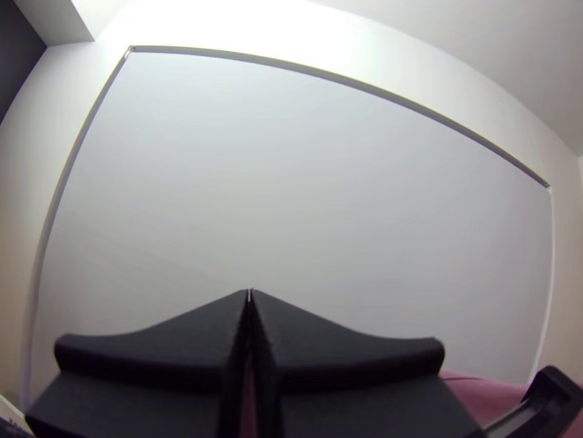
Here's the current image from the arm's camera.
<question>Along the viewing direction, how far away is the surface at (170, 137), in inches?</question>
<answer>Roughly 28.5 inches.</answer>
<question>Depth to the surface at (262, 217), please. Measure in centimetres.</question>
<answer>Roughly 70.8 centimetres.</answer>
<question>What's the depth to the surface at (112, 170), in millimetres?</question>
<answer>Roughly 682 millimetres.</answer>
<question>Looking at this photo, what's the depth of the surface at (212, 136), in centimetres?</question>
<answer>Roughly 73.7 centimetres.</answer>
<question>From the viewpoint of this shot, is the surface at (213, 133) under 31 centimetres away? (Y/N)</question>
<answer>N.</answer>
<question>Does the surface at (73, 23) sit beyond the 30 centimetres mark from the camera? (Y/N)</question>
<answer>Y.</answer>
